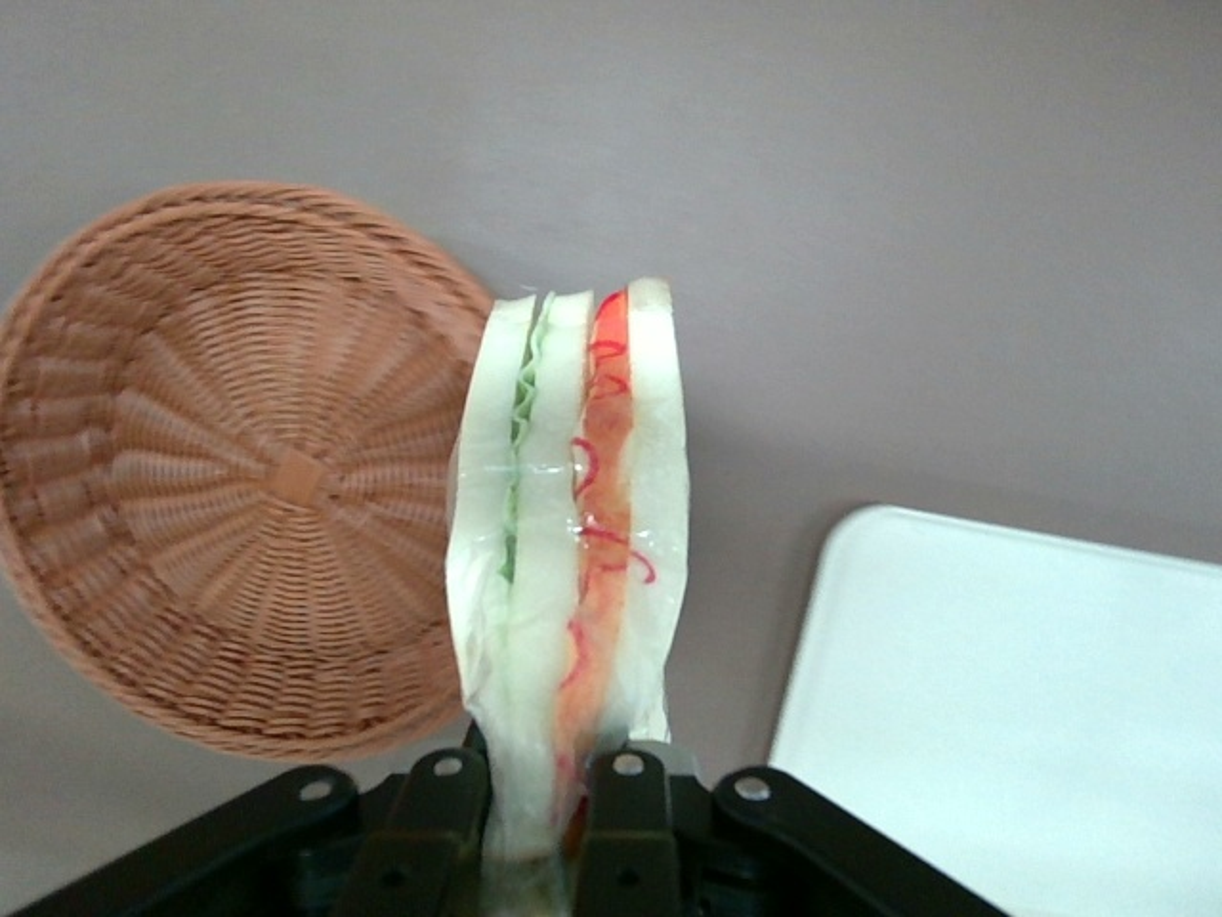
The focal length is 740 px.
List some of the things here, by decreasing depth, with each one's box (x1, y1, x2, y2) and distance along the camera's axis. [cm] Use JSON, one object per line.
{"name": "white tray", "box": [771, 506, 1222, 917], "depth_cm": 44.2}
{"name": "round wicker basket", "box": [0, 183, 491, 760], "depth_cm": 39.5}

